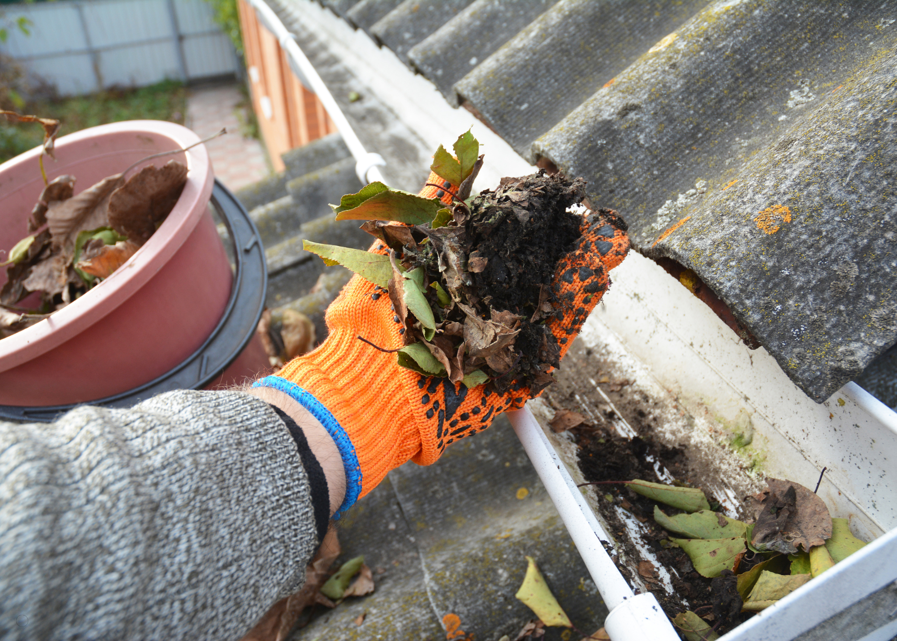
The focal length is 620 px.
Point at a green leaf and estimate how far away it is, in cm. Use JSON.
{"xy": [387, 206], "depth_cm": 35.3}
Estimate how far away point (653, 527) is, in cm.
35.2
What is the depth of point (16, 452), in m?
0.227
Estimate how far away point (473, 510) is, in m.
0.443
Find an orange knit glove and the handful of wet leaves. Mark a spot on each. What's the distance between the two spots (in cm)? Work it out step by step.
Orange knit glove: at (414, 401), depth ≈ 34.8 cm
Handful of wet leaves: at (468, 269), depth ≈ 32.0 cm
Gap across the image ≈ 7.8 cm
Depth gap = 34.8 - 32.0 = 2.8 cm
Distance = √(gap across the image² + depth gap²) = √(7.8² + 2.8²) = 8.3 cm
